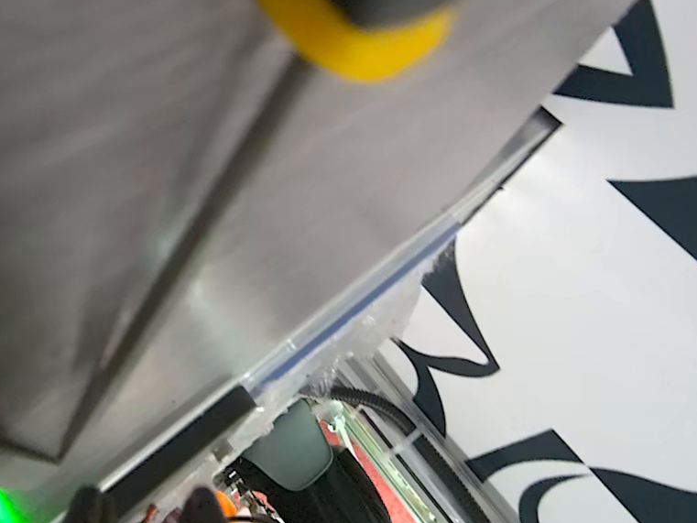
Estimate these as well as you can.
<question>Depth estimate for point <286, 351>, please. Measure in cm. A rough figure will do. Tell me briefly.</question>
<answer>Somewhere near 28 cm.</answer>
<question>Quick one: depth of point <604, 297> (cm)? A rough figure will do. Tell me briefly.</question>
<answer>It's roughly 41 cm from the lens.</answer>
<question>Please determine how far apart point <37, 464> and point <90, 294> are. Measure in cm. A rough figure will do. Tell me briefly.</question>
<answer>The distance is about 7 cm.</answer>
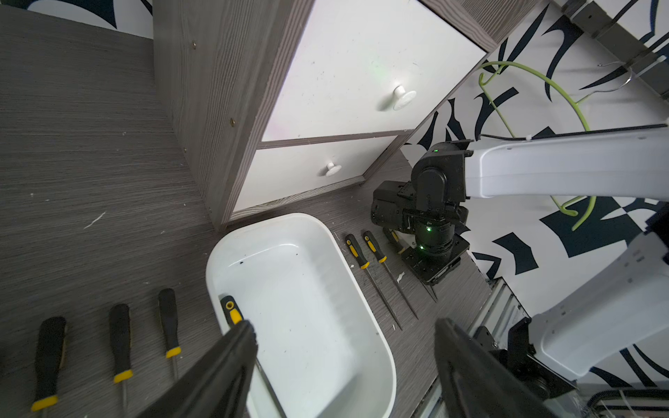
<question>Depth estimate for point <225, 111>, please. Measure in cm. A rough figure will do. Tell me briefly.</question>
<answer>Somewhere near 22 cm.</answer>
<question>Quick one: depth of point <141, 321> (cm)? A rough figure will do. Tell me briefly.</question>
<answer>It's roughly 24 cm from the lens.</answer>
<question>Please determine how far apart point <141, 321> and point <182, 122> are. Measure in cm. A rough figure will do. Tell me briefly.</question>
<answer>The distance is about 23 cm.</answer>
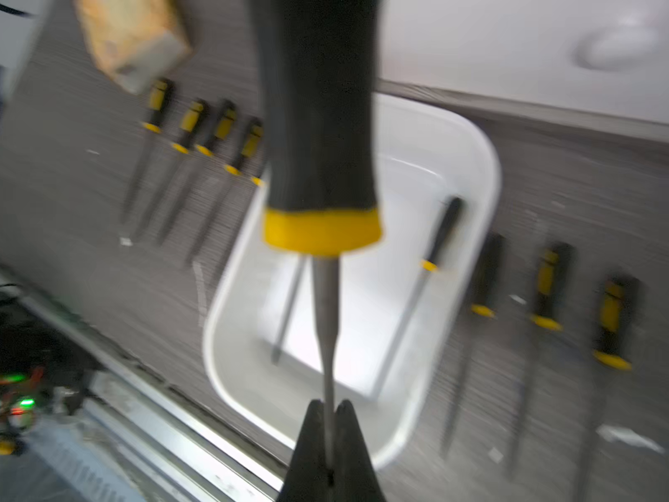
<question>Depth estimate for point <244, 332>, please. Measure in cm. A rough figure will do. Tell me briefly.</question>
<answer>Somewhere near 24 cm.</answer>
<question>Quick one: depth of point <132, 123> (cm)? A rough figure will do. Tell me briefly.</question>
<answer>It's roughly 36 cm from the lens.</answer>
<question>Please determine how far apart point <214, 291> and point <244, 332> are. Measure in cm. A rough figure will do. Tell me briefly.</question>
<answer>The distance is about 8 cm.</answer>
